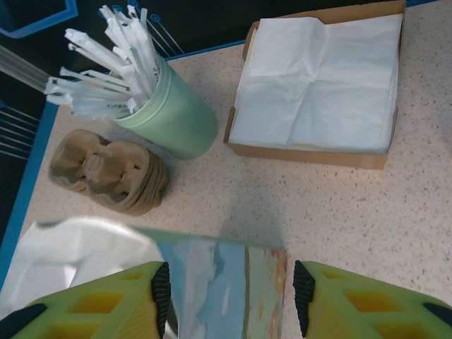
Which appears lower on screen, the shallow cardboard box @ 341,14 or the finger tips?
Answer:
The finger tips
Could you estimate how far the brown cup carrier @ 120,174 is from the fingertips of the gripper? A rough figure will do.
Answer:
41 centimeters
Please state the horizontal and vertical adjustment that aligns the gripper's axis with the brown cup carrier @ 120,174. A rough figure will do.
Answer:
Left: 18 centimeters, down: 14 centimeters
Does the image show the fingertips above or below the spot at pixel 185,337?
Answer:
Above
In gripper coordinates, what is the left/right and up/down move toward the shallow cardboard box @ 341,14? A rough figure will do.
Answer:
Right: 16 centimeters, up: 10 centimeters
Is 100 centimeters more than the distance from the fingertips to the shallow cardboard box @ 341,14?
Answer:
Yes
